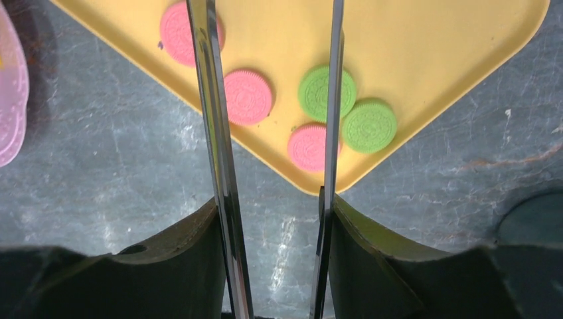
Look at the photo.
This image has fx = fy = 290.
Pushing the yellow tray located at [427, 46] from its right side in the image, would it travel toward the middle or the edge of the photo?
The middle.
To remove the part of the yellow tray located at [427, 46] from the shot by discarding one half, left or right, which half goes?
Right.
